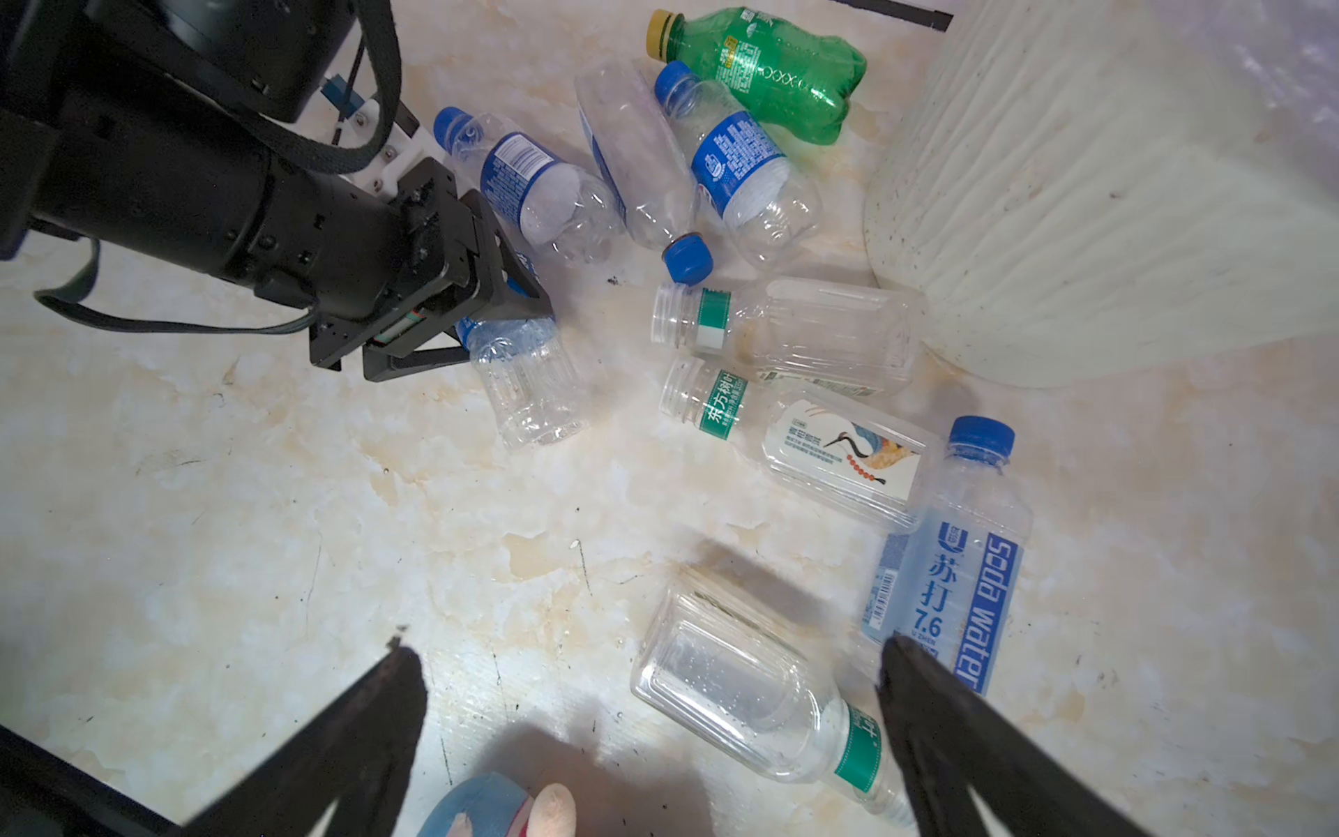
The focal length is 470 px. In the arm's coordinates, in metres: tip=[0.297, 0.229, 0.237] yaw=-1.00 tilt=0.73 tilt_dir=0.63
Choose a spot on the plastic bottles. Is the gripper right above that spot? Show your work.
Plastic bottles: pixel (725, 167)
Where the gripper would land: (663, 572)
Offset right in the image ≈ 0.045 m
Offset up in the image ≈ 0.243 m
Image right, in the arm's axes = (cos(yaw), sin(yaw)) = (cos(-1.00), sin(-1.00)) = (0.540, -0.841)
Image up, in the arm's axes = (-sin(yaw), cos(yaw)) = (0.841, 0.540)
Move = offset right · image right + offset up · image up = 0.045 · (0.540, -0.841) + 0.243 · (0.841, 0.540) = (0.229, 0.093) m
Target = tip + move = (0.297, 0.229) + (0.229, 0.093) = (0.526, 0.322) m
Distance to move = √(0.229² + 0.093²) = 0.247 m
Lined up (within 0.02 m)? 0.247 ≥ 0.02, so no
